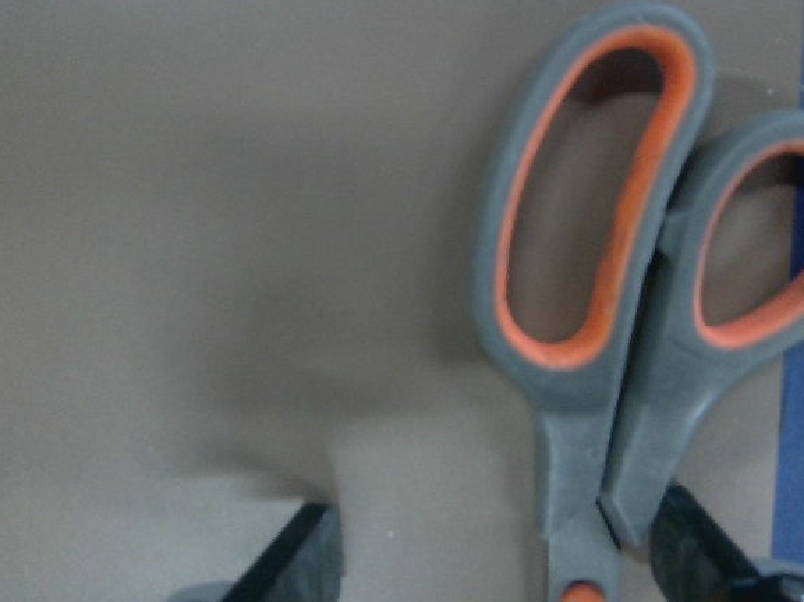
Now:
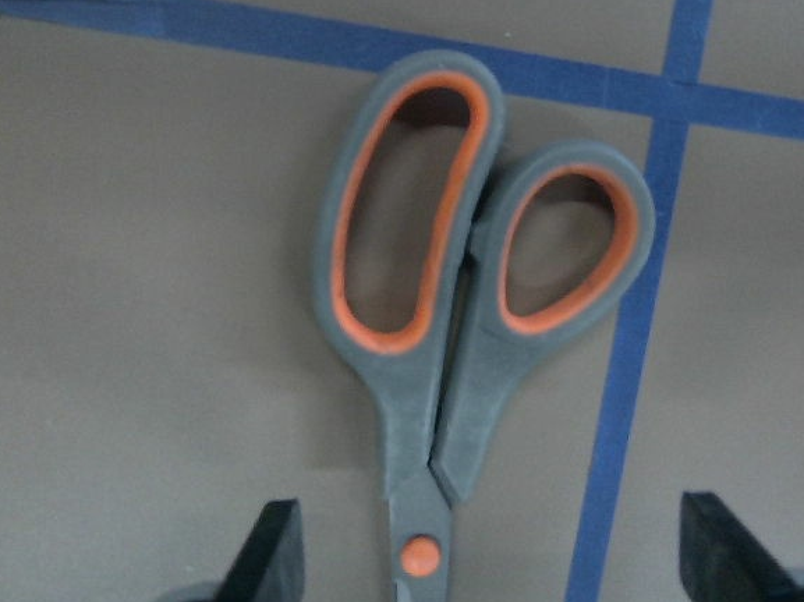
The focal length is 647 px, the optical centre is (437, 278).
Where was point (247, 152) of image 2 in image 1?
[315, 105]
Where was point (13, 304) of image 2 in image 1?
[91, 322]
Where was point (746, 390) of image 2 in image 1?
out of view
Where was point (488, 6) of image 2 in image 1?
out of view
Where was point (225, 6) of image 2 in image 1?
out of view
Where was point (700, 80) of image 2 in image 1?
out of view
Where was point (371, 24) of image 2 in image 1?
out of view
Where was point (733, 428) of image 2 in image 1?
out of view
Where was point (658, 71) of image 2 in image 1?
out of view
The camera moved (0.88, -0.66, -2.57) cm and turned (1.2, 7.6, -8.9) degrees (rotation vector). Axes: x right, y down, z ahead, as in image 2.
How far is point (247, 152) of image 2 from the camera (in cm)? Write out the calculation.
Match in image 1: (315, 105)
Lens distortion: small
With the camera's turn undone = (315, 105) rotated by (-1.2, -7.6, 8.9) degrees = (253, 90)
Shift in y = 90 - 152 = -62 px
Pixels from centre = 90 - 278 = -188 px
Depth = (focal length × move down - pixels from centre × move ahead) / shift = (647 × (-0.66) - (-188) × (-2.57)) / (-62) = (-427.02 - 483.16) / (-62) = -910.18 / (-62) = 14.7 cm
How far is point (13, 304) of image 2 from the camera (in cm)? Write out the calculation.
Match in image 1: (91, 322)
Lens distortion: small
With the camera's turn undone = (91, 322) rotated by (-1.2, -7.6, 8.9) degrees = (-33, 274)
Shift in x = -33 - 13 = -46 px
Pixels from centre = -33 - 437 = -470 px
Depth = (focal length × move right - pixels from centre × move ahead) / shift = (647 × 0.88 - (-470) × (-2.57)) / (-46) = (569.36 - 1207.9) / (-46) = -638.54 / (-46) = 13.9 cm
